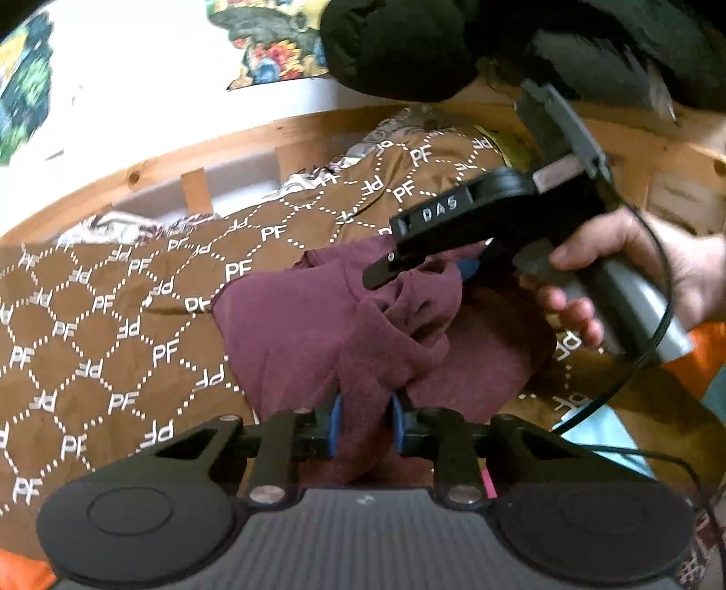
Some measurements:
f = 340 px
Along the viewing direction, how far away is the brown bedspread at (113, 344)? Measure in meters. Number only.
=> 0.304
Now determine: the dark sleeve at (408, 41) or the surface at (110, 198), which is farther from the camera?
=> surface at (110, 198)
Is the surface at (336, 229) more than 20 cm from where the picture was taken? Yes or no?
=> Yes
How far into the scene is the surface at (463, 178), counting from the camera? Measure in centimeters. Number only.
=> 41.8
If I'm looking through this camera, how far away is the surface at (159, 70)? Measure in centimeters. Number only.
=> 41.2
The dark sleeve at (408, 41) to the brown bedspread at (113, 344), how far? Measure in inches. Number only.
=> 20.8
